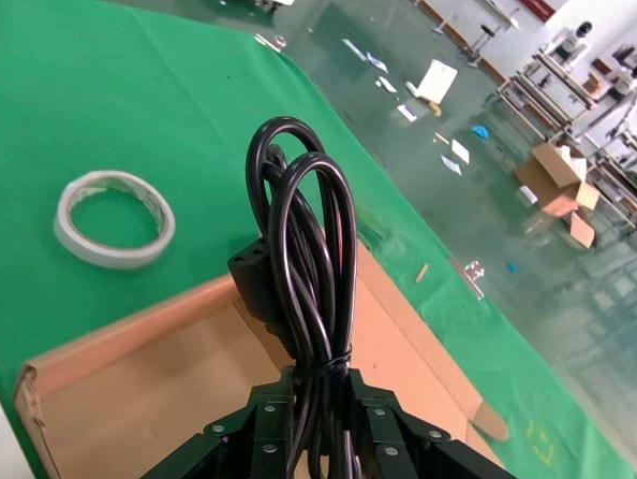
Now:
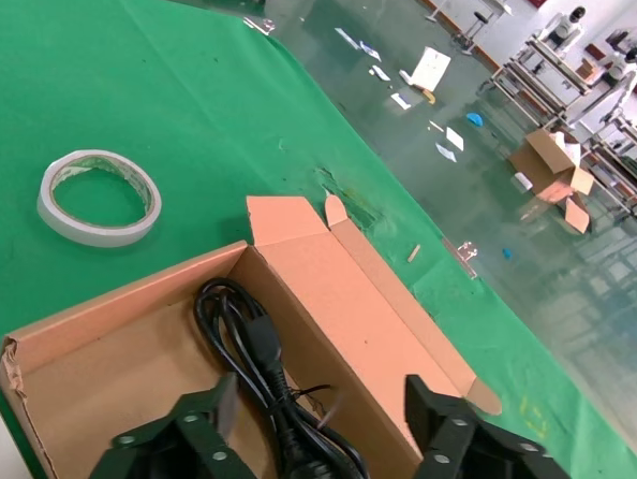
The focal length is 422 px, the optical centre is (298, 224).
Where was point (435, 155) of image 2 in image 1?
[441, 167]
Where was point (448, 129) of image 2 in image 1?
[454, 141]
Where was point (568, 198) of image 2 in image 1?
[574, 212]
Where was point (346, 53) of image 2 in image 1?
[353, 63]
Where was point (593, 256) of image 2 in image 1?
[598, 270]
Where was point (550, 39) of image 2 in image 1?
[557, 53]
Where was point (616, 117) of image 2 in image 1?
[622, 132]
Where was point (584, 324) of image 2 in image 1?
[588, 340]
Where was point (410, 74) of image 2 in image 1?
[416, 86]
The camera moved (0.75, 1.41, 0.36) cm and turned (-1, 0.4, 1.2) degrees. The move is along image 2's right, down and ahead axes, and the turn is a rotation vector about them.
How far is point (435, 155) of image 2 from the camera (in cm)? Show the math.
Same point in image 1: (441, 167)
Lens distortion: small
With the camera's turn undone = (441, 167) rotated by (1, -0.4, -1.2) degrees = (437, 157)
Disparity in x = 437 - 435 = 2 px, too small to triangulate
Depth by eye ≈ 325.0 cm
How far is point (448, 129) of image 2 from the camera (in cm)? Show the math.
Same point in image 1: (454, 141)
Lens distortion: small
With the camera's turn undone = (454, 141) rotated by (1, -0.4, -1.2) degrees = (449, 130)
Disparity in x = 449 - 448 = 1 px, too small to triangulate
Depth by eye ≈ 380.7 cm
